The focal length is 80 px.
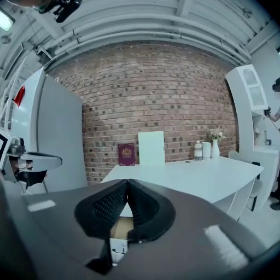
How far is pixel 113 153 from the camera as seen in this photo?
0.835m

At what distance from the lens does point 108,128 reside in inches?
32.50

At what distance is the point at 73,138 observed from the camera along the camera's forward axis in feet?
1.990

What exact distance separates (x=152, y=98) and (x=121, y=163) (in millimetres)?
762

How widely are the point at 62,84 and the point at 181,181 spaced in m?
1.807

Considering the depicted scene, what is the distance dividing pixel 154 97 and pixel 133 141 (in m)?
0.527

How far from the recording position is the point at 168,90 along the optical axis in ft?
2.748

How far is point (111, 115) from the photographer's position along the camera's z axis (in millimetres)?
823

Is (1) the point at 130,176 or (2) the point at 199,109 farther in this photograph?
(2) the point at 199,109

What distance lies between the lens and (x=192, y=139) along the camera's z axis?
865mm

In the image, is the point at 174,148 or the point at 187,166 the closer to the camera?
the point at 187,166

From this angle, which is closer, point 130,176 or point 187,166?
point 130,176

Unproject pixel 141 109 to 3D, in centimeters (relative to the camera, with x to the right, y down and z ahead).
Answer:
(2.4, -31.6, 83.3)

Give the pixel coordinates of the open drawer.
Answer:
[119,227]

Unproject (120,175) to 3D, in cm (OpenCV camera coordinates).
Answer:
(-14.4, 26.9, 57.4)

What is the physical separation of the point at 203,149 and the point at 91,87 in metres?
1.440

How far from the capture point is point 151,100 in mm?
834

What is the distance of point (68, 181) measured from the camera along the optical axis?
0.479m
